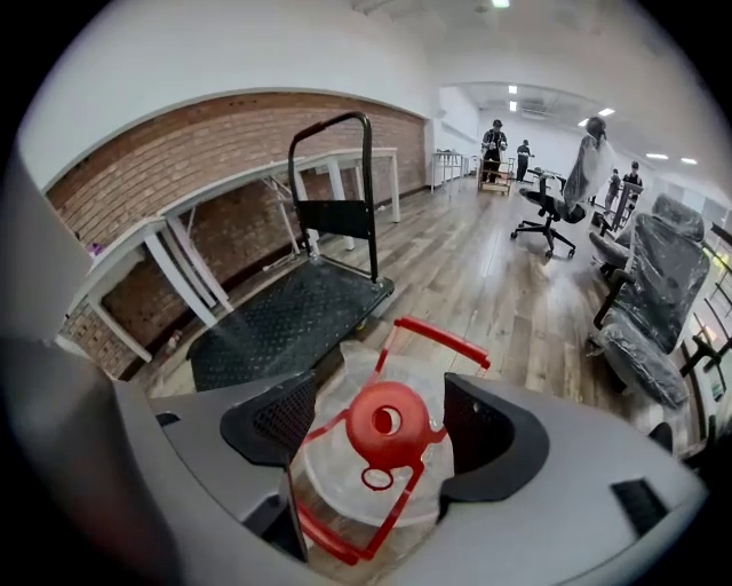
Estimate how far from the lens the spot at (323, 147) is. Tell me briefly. Depth: 1347 millimetres.
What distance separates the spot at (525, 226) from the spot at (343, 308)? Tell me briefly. Roughly 2110 millimetres in a straight line.
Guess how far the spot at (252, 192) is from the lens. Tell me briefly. Close to 1063 millimetres.
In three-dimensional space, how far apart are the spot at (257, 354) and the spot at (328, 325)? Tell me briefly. Close to 285 millimetres.
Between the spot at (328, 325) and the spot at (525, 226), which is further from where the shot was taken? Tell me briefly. Probably the spot at (525, 226).
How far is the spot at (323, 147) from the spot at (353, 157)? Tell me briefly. Around 642 millimetres, point to point.
